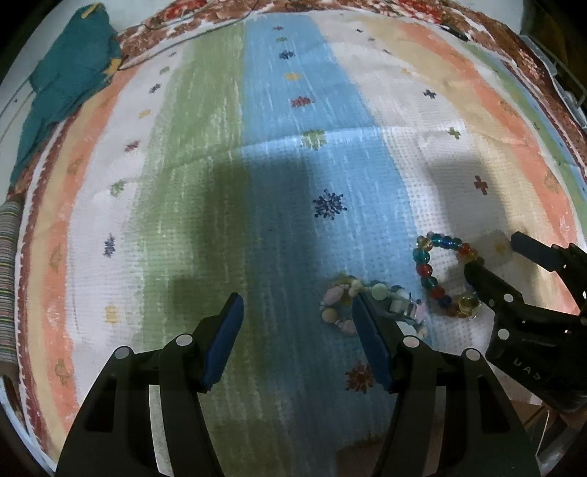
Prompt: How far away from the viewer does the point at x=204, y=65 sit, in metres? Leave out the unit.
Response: 0.222

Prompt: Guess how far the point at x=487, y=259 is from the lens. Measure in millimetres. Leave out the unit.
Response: 132

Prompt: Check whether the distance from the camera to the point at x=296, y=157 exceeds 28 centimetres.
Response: no

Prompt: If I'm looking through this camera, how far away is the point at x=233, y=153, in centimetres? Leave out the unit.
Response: 16.9

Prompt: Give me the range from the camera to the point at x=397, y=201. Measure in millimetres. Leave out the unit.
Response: 149

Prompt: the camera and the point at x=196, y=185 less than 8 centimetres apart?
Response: no

